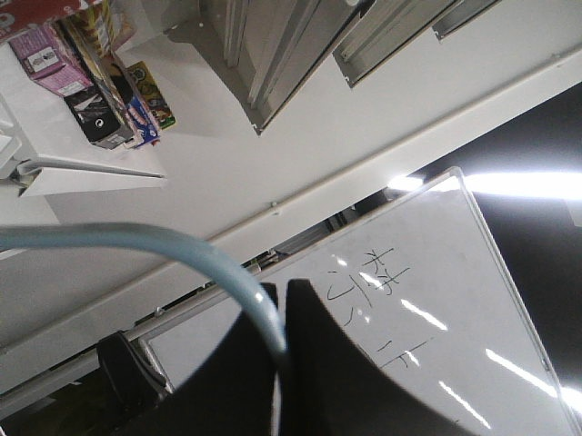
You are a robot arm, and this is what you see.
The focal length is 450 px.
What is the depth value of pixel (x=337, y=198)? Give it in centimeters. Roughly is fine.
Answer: Maybe 138 cm.
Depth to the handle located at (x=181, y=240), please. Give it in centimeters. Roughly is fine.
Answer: Around 8 cm.
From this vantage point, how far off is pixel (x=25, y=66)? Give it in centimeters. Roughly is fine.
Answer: It's roughly 42 cm from the lens.
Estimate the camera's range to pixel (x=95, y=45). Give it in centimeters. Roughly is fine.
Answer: About 68 cm.
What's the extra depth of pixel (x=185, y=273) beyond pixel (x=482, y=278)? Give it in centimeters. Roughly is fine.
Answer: 23 cm.
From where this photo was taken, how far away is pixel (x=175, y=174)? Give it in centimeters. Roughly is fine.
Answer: That's 131 cm.
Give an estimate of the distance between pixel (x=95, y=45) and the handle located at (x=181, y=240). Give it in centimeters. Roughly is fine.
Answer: Straight line: 70 cm.
